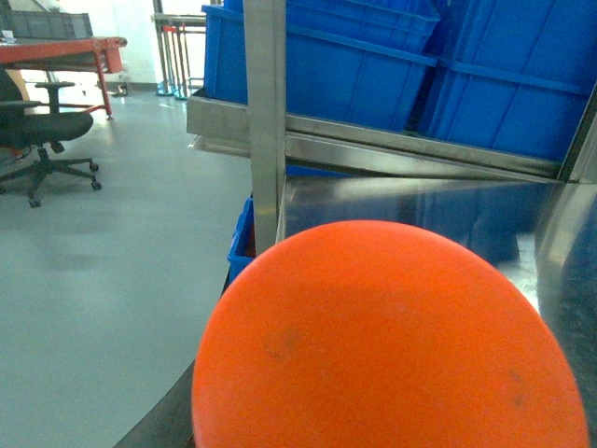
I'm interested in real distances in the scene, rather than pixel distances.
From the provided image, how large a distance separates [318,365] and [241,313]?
0.057 ft

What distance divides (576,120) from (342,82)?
483mm

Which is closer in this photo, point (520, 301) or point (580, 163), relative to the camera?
point (520, 301)

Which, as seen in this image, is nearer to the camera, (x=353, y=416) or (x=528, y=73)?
(x=353, y=416)

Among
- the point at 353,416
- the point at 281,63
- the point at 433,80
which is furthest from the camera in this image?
the point at 433,80

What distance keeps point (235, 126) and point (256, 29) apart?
188 mm

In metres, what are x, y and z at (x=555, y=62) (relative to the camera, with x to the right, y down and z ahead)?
(0.478, -0.326, 0.711)

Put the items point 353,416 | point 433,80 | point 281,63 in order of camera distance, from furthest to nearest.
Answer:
point 433,80 > point 281,63 > point 353,416

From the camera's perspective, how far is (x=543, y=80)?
0.719m

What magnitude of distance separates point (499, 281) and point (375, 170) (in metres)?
0.716

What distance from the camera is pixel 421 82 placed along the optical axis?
0.785 meters

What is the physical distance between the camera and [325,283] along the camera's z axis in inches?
2.72

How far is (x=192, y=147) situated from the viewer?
801 millimetres

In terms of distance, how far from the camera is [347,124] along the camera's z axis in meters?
0.763

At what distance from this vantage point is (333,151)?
0.740m

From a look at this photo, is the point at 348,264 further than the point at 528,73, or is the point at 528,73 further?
the point at 528,73

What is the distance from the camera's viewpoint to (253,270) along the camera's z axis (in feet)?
0.246

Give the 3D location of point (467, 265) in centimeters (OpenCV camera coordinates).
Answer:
(3.1, 0.6, 7.2)

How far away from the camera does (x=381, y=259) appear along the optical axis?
0.238 feet

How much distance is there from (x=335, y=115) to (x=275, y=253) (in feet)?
2.621

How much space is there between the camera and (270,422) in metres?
0.060

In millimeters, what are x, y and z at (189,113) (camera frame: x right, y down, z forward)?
(-218, -228, 717)

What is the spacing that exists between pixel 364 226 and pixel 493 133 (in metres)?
0.831
